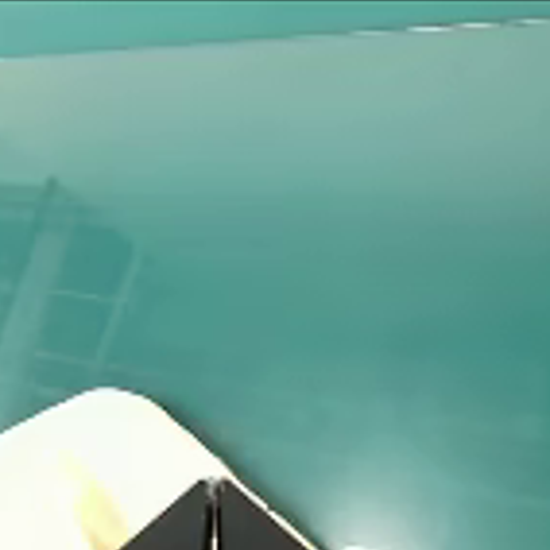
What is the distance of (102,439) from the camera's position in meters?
0.583

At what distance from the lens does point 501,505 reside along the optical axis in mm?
504

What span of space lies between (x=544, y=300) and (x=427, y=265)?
0.244 feet

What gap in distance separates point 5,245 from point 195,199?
18.2cm

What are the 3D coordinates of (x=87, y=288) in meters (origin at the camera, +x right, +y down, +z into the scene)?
(-0.147, 0.010, 0.687)

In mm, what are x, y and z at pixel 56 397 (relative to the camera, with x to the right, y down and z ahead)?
(-164, 91, 652)

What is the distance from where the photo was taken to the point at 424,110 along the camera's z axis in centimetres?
63.8

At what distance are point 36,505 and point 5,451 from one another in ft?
0.178

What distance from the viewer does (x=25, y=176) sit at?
77.1 cm

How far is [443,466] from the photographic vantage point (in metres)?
0.524

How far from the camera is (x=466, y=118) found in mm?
623

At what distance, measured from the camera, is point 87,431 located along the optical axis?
1.938 ft

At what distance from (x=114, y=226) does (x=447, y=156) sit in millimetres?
258

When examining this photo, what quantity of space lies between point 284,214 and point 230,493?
498mm

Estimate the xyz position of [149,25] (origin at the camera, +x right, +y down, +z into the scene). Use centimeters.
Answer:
(-10.7, -21.0, 76.9)

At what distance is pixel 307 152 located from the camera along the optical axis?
0.662 meters

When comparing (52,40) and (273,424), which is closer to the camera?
(273,424)

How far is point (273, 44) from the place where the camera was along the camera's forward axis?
2.362 ft

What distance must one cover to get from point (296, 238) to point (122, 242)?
0.147 meters
